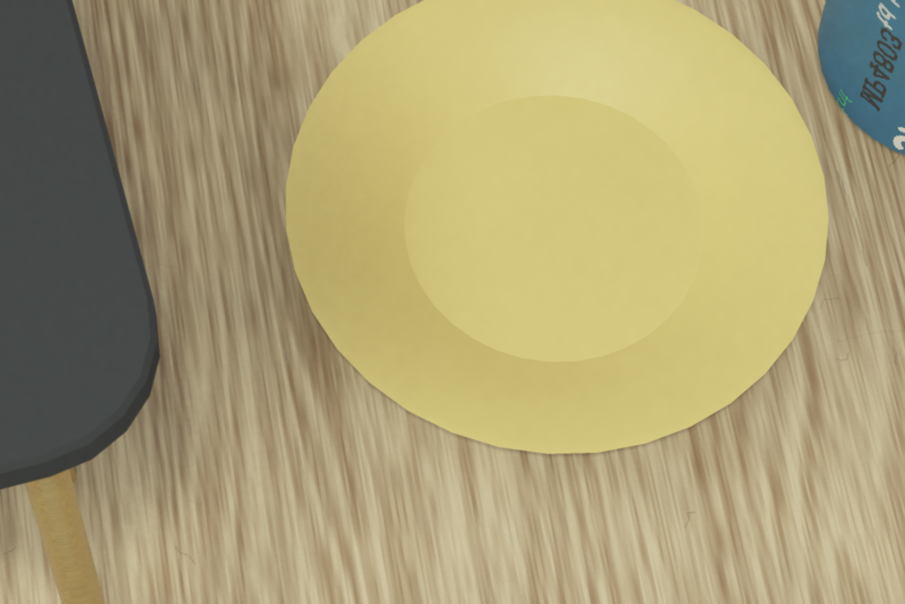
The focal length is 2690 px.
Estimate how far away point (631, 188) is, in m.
0.79
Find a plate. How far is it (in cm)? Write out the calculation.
Location: (556, 218)
Opposite edges: (286, 227), (827, 227)
Apparent span = 827 − 286 = 541 px
Actual span ≈ 15.4 cm
Distance from the camera = focal length × actual span / apparent span = 2690 × 15.4 / 541 = 76.6 cm
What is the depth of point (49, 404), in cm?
41.0
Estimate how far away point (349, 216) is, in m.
0.77
